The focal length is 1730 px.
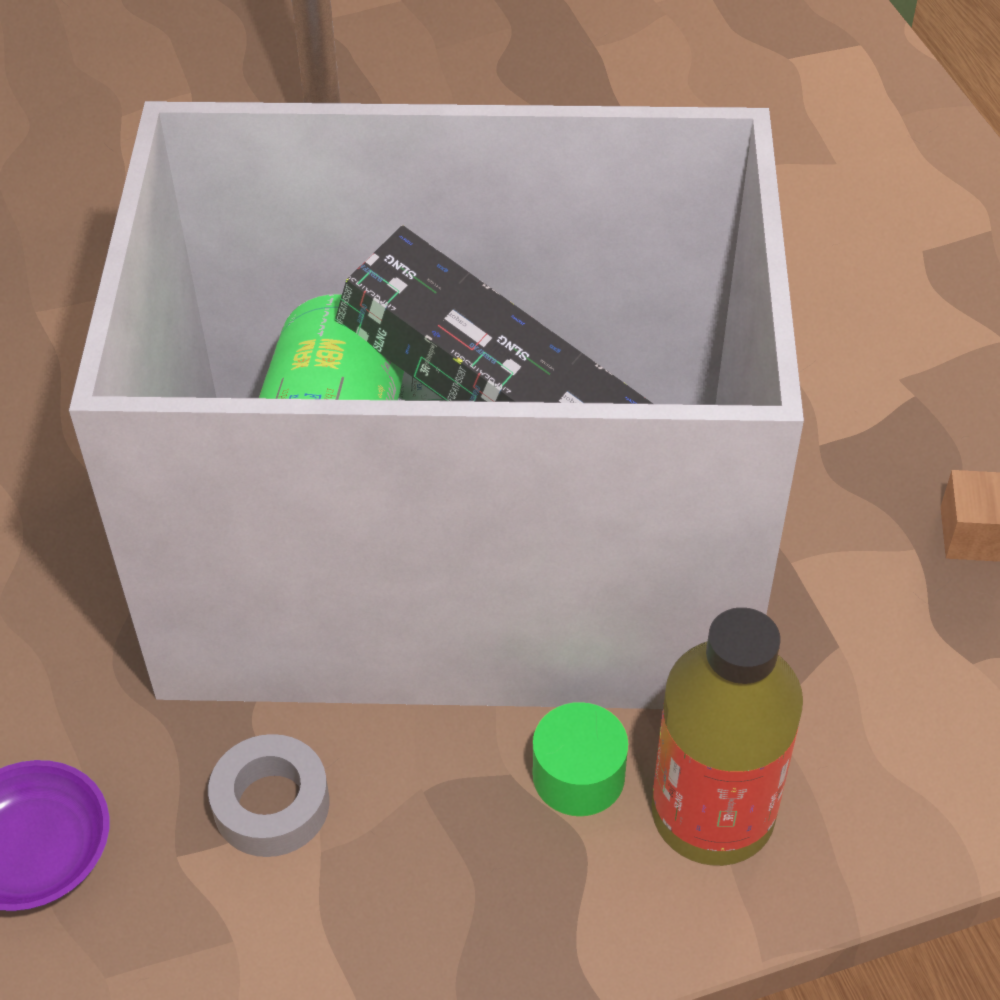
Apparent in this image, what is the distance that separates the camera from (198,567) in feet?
2.60

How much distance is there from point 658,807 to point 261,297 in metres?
0.34

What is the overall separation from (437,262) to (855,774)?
0.32m

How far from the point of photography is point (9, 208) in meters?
1.12

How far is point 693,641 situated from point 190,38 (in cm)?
64.3

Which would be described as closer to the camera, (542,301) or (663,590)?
(663,590)

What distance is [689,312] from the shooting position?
925mm

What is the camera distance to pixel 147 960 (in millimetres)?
793

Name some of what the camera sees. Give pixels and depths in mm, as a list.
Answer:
- bottle (726,741): 739 mm

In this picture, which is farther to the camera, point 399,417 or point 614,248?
point 614,248

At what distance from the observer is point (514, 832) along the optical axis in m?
0.83

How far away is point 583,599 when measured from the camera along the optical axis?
2.636 ft

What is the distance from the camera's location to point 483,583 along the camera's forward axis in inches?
31.33

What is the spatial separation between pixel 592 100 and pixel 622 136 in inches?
14.17

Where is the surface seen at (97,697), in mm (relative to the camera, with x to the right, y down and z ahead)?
(-205, 101, 882)

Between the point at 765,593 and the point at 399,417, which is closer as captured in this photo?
the point at 399,417

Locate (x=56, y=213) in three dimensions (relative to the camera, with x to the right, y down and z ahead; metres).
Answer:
(-0.285, -0.184, 1.113)

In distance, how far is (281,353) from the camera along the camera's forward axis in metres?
0.85
